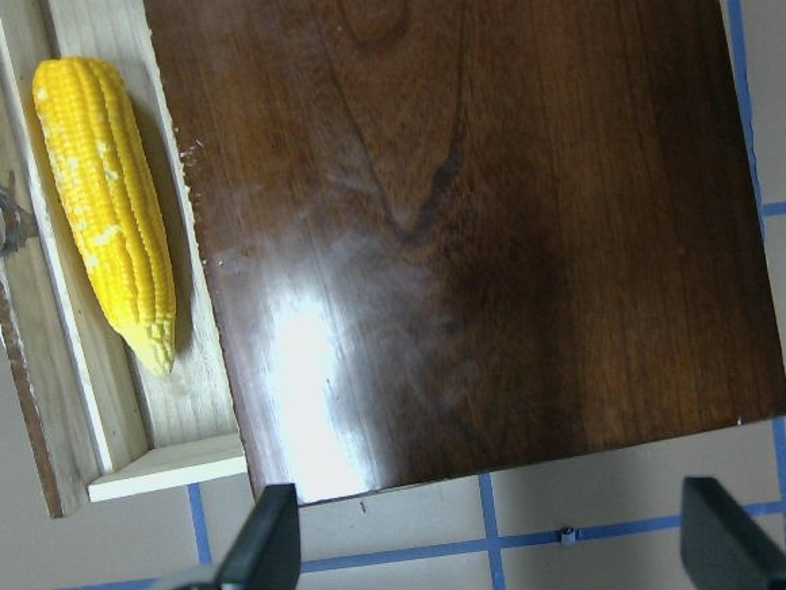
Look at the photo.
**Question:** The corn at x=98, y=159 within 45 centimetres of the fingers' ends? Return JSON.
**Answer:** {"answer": true}

